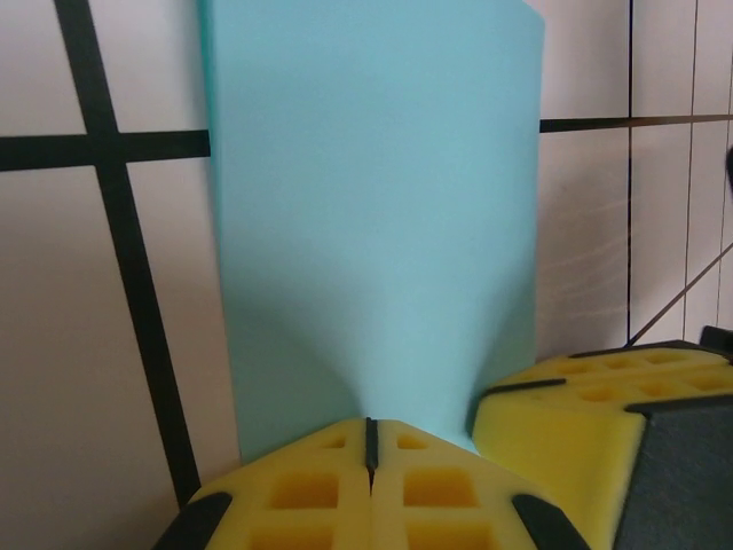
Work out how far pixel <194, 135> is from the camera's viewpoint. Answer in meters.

0.068 m.

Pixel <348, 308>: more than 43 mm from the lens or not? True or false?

True.

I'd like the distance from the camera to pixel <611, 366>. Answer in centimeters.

13.1 cm.

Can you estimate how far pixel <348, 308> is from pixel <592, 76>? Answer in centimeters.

13.5 cm.

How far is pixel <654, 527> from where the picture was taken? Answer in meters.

0.093 m.

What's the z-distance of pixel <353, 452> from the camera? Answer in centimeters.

7.6 cm.

